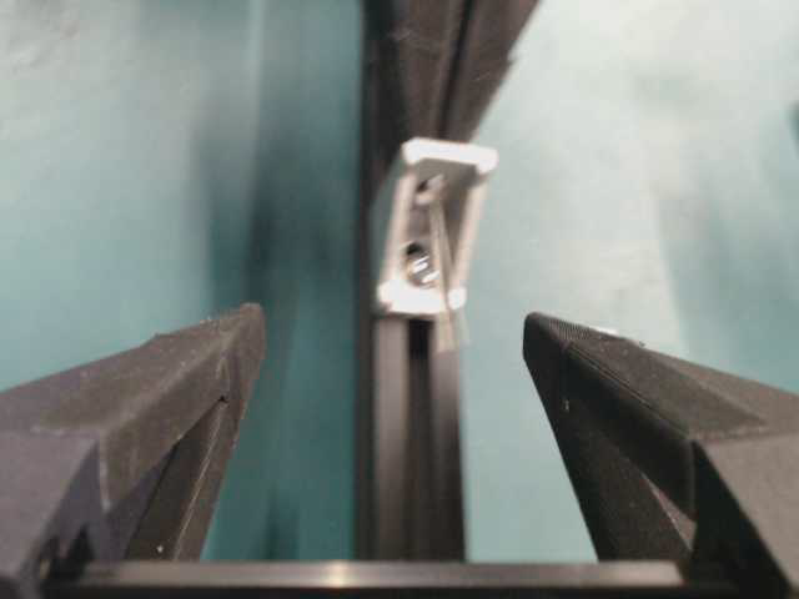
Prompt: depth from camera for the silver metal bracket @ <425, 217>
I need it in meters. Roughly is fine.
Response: Roughly 0.18 m.

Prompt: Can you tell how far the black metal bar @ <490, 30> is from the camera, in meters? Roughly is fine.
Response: Roughly 0.17 m.

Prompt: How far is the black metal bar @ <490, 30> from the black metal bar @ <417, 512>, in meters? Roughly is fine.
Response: Roughly 0.10 m.

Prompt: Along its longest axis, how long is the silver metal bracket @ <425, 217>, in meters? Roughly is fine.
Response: Roughly 0.04 m.

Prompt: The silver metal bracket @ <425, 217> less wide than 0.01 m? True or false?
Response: False.

